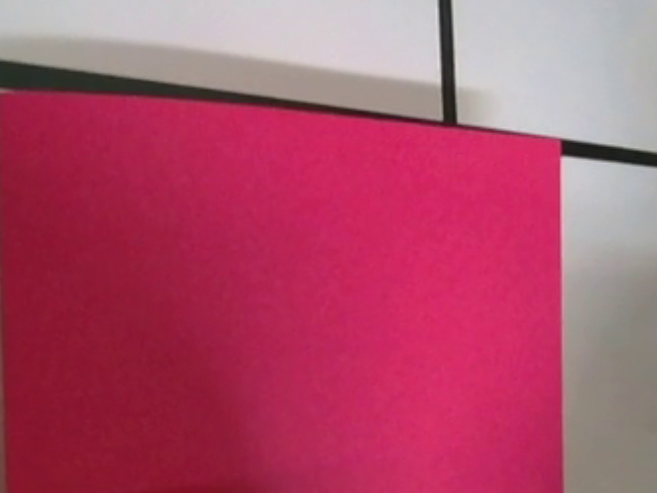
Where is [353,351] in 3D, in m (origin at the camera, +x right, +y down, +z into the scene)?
(0.004, 0.015, 0.115)

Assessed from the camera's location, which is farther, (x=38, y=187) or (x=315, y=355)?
(x=315, y=355)

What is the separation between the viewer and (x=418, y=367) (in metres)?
0.122

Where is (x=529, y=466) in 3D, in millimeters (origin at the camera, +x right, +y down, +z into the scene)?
(34, 38, 134)

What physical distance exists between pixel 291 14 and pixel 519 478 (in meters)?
0.087

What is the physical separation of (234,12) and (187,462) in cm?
7.0

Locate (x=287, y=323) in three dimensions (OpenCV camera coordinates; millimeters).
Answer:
(-6, 11, 109)

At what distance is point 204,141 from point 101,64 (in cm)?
2.2

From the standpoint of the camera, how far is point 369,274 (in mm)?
117

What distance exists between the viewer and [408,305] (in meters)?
0.121

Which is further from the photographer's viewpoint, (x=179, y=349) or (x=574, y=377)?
(x=574, y=377)

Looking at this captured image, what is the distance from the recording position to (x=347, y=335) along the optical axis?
11.4cm

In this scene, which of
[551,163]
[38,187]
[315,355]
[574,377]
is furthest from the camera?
[574,377]

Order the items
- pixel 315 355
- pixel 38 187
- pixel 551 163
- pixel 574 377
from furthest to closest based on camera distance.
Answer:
pixel 574 377 → pixel 551 163 → pixel 315 355 → pixel 38 187

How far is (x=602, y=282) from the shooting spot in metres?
0.183

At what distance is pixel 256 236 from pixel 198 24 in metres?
0.037

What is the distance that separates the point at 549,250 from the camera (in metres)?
0.139

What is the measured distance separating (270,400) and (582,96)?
11.6cm

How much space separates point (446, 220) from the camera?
0.126m

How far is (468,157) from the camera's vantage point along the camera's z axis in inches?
5.05

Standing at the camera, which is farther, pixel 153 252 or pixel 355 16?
pixel 355 16

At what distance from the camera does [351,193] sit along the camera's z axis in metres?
0.115
